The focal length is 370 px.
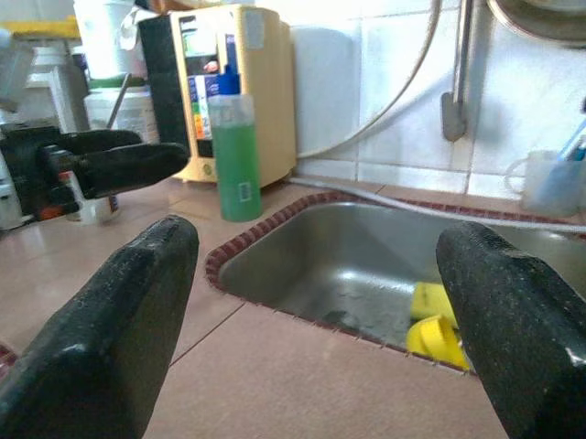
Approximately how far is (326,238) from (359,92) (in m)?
0.258

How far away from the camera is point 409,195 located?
0.615 metres

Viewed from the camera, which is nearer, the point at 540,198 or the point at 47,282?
the point at 47,282

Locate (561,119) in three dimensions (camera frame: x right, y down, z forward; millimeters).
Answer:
(370, -133, 509)

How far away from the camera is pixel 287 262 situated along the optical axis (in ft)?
1.879

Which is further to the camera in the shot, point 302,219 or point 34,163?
point 302,219

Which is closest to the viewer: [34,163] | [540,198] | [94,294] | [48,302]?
[94,294]

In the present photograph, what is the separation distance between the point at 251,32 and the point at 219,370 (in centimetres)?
46.0

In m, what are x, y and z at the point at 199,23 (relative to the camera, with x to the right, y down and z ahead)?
(-0.141, -0.285, 0.544)

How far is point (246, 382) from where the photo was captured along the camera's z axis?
0.848 ft

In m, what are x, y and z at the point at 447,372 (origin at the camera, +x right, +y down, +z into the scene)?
(0.107, 0.111, 0.258)

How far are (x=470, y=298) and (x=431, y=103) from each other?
56.8 centimetres

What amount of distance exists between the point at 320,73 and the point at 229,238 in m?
0.361

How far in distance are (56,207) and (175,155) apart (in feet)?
0.264

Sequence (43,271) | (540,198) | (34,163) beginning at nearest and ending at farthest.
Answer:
(34,163) < (43,271) < (540,198)

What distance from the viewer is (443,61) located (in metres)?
0.557

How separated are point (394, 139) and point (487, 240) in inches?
22.96

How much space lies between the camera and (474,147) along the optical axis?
1.889 feet

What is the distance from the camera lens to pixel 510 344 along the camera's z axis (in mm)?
69

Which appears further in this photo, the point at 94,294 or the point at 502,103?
the point at 502,103

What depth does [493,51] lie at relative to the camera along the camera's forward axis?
0.522 metres

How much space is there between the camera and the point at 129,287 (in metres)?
0.066

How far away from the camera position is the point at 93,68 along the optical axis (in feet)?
2.291
